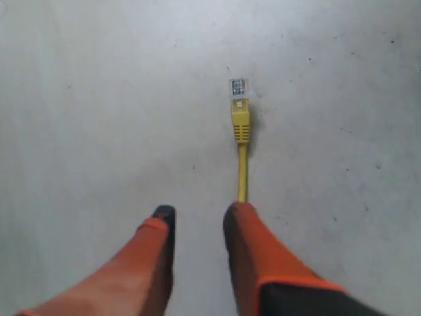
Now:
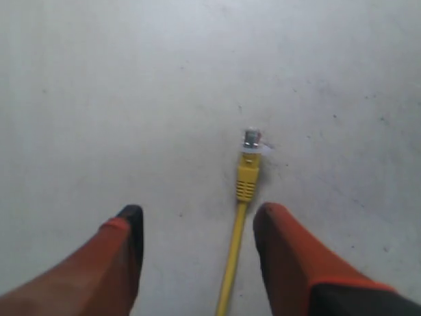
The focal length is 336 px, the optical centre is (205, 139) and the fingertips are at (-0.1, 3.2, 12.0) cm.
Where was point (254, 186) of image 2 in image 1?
[249, 128]
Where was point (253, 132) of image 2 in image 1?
[238, 80]
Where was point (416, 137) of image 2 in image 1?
[386, 63]
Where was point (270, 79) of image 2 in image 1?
[249, 38]
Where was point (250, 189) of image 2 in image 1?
[246, 131]
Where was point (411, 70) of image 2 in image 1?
[369, 7]
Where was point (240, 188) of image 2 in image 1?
[237, 132]
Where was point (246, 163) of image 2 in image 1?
[237, 108]
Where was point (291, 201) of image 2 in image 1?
[285, 138]
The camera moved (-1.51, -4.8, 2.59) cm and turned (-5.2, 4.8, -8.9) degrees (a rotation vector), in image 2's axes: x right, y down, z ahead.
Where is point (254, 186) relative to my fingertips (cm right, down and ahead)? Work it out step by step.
Match in image 1: (249, 128)
Lens distortion: small
Corrected for the turn = (249, 128) rotated by (5.2, -4.8, 8.9) degrees = (224, 102)
Disparity in y = 102 - 186 = -84 px
Pixels from centre = 102 - 139 = -37 px
Depth = (focal length * move down - pixels from centre * move ahead) / disparity = (336 * (-4.8) - (-37) * 2.59) / (-84) = (-1612.8 - (-95.83)) / (-84) = -1516.97 / (-84) = 18.1 cm
Right of the camera = (x - centre x) * depth / focal length = (254 - 205) * 18.1 / 336 = 2.6 cm
Down from the camera = (y - centre y) * depth / focal length = (186 - 139) * 18.1 / 336 = 2.5 cm
Offset = (right, down, depth) - fingertips = (2.6, 2.5, 18.1) - (-0.1, 3.2, 12.0) = (2.7, -0.7, 6.1) cm
Between the fingers? no
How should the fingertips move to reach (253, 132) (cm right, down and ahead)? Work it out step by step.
Match in image 1: (238, 80)
Lens distortion: small
Corrected for the turn = (238, 80) rotated by (5.2, -4.8, 8.9) degrees = (221, 52)
Disparity in y = 52 - 132 = -80 px
Pixels from centre = 52 - 139 = -87 px
Depth = (focal length * move down - pixels from centre * move ahead) / disparity = (336 * (-4.8) - (-87) * 2.59) / (-80) = (-1612.8 - (-225.33)) / (-80) = -1387.47 / (-80) = 17.3 cm
Right of the camera = (x - centre x) * depth / focal length = (253 - 205) * 17.3 / 336 = 2.5 cm
Down from the camera = (y - centre y) * depth / focal length = (132 - 139) * 17.3 / 336 = -0.4 cm
Offset = (right, down, depth) - fingertips = (2.5, -0.4, 17.3) - (-0.1, 3.2, 12.0) = (2.6, -3.6, 5.3) cm
Between the fingers? no
